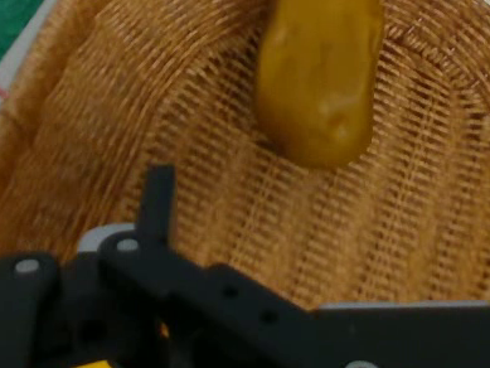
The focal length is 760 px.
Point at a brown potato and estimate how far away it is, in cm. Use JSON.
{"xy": [319, 62], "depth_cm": 31.6}
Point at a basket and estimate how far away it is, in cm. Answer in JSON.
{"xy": [130, 48], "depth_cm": 34.8}
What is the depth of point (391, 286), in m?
0.339
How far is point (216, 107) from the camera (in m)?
0.359
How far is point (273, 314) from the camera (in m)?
0.109
